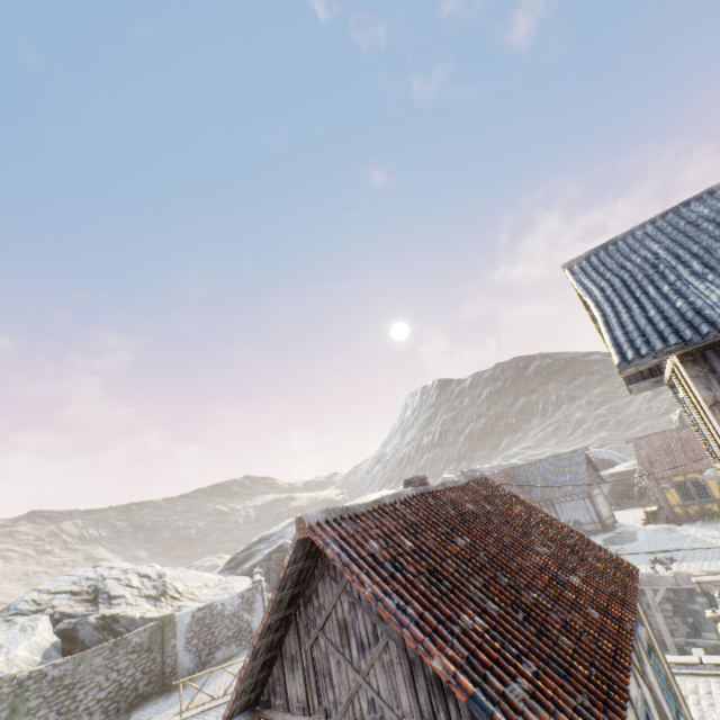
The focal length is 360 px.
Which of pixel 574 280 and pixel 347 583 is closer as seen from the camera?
pixel 347 583

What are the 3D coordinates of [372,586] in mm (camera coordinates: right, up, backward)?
(172, -3011, -4781)

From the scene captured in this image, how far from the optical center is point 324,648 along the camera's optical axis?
5844 millimetres

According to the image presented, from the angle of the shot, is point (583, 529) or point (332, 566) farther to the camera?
point (583, 529)

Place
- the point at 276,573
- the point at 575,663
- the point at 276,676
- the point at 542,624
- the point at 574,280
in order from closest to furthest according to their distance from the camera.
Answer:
the point at 575,663, the point at 542,624, the point at 276,676, the point at 574,280, the point at 276,573

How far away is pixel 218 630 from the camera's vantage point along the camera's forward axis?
68.2ft

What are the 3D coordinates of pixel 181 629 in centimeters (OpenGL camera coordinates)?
(-965, -1458, -1948)

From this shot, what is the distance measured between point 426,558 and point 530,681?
1.95m

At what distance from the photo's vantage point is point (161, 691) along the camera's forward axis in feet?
58.4

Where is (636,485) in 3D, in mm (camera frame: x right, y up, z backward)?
(26923, -12228, -35094)

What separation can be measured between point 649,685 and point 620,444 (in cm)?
7497

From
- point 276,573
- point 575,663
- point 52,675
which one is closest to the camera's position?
point 575,663

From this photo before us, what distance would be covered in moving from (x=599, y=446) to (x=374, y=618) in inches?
3114

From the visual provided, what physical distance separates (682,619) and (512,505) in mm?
13415

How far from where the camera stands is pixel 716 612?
281 inches

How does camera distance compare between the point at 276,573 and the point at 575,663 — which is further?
the point at 276,573

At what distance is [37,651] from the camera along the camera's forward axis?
1736 cm

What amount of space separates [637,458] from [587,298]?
88.8ft

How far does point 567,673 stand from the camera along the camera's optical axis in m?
4.66

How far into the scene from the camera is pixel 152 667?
17.9m

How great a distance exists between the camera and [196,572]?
35719 millimetres

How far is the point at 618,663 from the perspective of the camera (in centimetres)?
521

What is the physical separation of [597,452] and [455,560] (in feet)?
175
